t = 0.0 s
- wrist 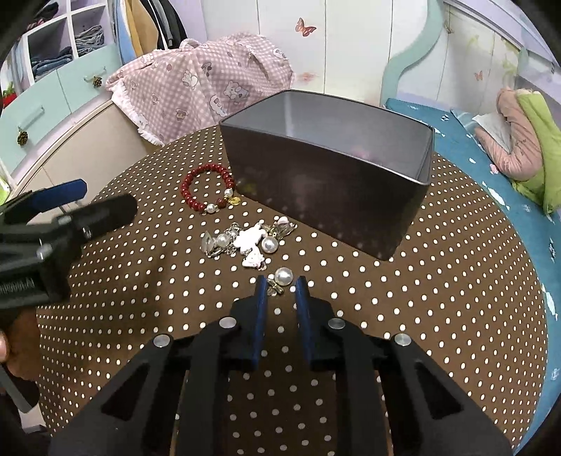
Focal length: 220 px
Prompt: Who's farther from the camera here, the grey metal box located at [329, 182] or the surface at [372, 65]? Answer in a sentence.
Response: The surface at [372, 65] lies farther out.

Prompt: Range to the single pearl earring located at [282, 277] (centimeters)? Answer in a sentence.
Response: It's 13.3 centimeters away.

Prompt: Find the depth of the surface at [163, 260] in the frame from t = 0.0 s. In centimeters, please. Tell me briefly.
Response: About 15.0 centimeters from the camera.

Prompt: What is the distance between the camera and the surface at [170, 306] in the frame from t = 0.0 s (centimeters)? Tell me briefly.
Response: 12.6 centimeters, roughly.

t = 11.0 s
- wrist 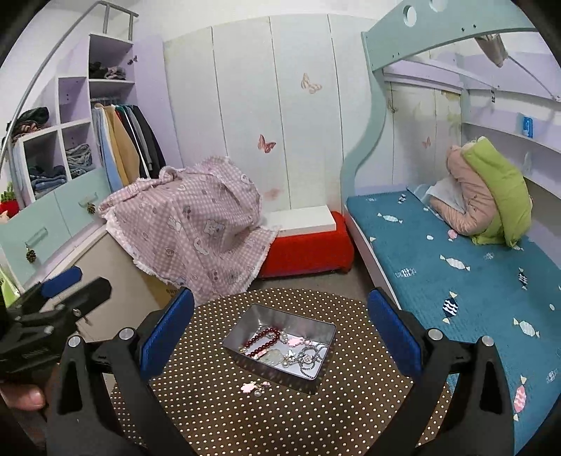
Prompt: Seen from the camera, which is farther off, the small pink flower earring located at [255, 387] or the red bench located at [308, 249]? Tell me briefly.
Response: Probably the red bench.

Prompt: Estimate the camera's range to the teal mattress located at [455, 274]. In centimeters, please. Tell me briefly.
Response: 69.4 centimeters from the camera.

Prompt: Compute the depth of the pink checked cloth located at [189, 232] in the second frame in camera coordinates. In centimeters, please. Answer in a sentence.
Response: I'd estimate 82.8 centimeters.

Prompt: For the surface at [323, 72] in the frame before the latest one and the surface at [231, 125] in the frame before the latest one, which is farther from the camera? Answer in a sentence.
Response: The surface at [323, 72] in the frame before the latest one, it's more distant.

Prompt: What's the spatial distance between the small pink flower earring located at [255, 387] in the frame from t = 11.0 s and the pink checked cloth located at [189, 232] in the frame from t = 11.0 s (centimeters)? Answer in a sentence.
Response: The distance is about 69.7 centimeters.

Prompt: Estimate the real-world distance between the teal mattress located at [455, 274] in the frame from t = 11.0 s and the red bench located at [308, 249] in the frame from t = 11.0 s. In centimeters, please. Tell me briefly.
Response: ~86.6 centimeters

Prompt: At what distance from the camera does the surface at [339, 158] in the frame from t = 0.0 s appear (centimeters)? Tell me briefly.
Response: Somewhere near 10.4 centimeters.

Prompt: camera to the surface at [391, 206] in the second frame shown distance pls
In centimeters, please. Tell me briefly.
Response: Somewhere near 129.6 centimeters.

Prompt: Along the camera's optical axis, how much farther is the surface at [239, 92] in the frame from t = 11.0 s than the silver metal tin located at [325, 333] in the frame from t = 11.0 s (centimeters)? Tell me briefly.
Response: Around 90.1 centimeters deeper.

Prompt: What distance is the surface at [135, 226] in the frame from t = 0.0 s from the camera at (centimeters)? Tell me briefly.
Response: Close to 17.6 centimeters.

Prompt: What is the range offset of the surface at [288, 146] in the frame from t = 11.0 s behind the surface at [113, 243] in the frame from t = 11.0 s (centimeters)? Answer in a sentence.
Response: I'd say 55.2 centimeters.

